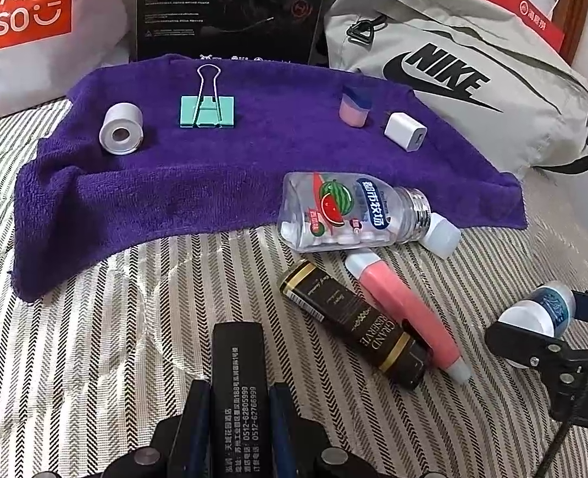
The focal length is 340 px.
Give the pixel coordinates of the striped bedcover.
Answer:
(23,365)

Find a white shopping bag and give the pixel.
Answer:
(23, 19)

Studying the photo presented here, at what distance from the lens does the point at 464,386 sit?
14.2 centimetres

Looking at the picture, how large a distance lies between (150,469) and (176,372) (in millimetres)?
59

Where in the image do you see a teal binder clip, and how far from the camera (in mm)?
(207, 110), 245 mm

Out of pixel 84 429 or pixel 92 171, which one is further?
pixel 92 171

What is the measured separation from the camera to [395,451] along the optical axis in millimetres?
112

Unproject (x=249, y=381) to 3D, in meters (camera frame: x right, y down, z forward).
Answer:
(-0.015, 0.050, 0.111)

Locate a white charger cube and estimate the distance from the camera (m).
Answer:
(405,132), 0.287 m

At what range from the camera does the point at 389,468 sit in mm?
106

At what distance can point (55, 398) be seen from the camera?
0.311 ft

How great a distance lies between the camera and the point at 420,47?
33.5 centimetres

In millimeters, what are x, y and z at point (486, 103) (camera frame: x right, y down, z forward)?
(225, -166, 324)

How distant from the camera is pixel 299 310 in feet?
0.50

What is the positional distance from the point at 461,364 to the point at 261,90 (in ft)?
0.95

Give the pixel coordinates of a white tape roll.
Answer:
(121,129)

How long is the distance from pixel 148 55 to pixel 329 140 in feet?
0.79

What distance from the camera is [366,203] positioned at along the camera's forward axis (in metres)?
0.16

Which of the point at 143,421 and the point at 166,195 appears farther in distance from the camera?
the point at 166,195

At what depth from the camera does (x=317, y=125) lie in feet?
0.95

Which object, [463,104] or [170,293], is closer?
[170,293]
